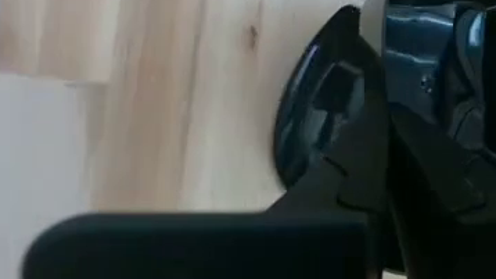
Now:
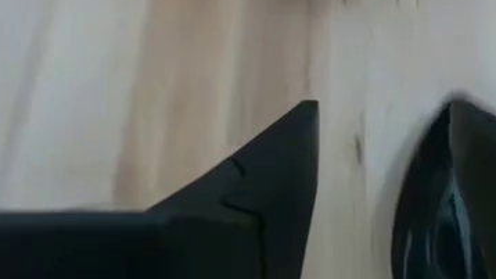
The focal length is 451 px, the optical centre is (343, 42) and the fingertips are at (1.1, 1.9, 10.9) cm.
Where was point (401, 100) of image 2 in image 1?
out of view
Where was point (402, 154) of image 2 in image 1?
[293, 45]
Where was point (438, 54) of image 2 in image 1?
out of view
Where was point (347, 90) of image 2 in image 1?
out of view
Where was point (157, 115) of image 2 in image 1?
out of view
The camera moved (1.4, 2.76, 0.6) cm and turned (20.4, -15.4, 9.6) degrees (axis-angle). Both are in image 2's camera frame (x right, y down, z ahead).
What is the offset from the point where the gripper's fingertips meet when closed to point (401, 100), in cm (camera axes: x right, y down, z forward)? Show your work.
In image 1: out of view, so can't triangulate
Estimated depth ≈ 20.8 cm
Right of the camera = (x - centre x) × depth / focal length = (401 - 343) × 20.8 / 451 = 2.7 cm
Down from the camera = (y - centre y) × depth / focal length = (100 - 42) × 20.8 / 451 = 2.7 cm
From the fingertips = (right, down, depth) - fingertips = (2.7, 2.7, 20.8) - (1.1, 1.9, 10.9) = (1.6, 0.8, 9.9) cm
Between the fingers? no
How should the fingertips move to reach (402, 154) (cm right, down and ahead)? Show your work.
In image 1: (293, 45)
Lens distortion: small
Corrected for the turn = (293, 45) rotated by (-20.4, 15.4, -9.6) degrees = (432, 213)
Shift in y = 213 - 154 = 59 px
Pixels from centre = 213 - 42 = 171 px
Depth = (focal length × move down - pixels from centre × move ahead) / shift = (451 × 2.76 - 171 × 0.6) / 59 = (1244.76 - 102.6) / 59 = 1142.16 / 59 = 19.4 cm
Right of the camera = (x - centre x) × depth / focal length = (402 - 343) × 19.4 / 451 = 2.5 cm
Down from the camera = (y - centre y) × depth / focal length = (154 - 42) × 19.4 / 451 = 4.8 cm
From the fingertips = (right, down, depth) - fingertips = (2.5, 4.8, 19.4) - (1.1, 1.9, 10.9) = (1.4, 2.9, 8.5) cm
Between the fingers? no
